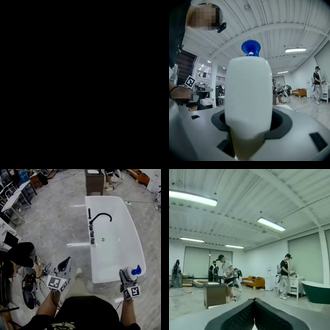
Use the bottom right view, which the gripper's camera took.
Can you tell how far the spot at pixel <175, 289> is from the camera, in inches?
Somewhere near 133.4in.

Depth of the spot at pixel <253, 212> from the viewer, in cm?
Roughly 263.4cm from the viewpoint.

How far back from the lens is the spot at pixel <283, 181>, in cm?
It's about 153.4cm away.

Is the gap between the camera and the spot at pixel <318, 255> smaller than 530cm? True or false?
True.

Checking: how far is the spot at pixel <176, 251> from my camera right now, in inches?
Roughly 182.5in.

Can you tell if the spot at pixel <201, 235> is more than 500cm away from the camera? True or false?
False.

